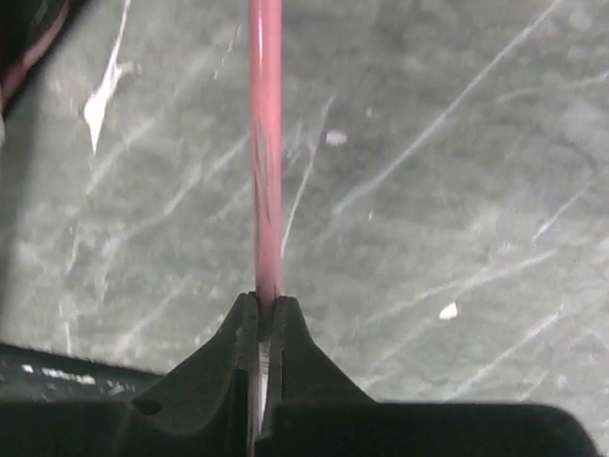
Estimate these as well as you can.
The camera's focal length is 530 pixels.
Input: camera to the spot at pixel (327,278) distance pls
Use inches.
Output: 9.3 inches.
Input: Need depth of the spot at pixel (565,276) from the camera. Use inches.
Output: 10.1 inches.
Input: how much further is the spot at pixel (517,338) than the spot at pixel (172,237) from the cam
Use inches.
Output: 2.3 inches.
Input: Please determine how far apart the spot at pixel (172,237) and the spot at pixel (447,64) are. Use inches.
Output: 4.9 inches.
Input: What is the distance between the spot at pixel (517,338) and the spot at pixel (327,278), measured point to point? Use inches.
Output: 4.3 inches.
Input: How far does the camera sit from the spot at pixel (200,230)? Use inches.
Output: 8.5 inches.
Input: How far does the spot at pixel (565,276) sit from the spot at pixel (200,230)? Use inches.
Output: 6.8 inches.
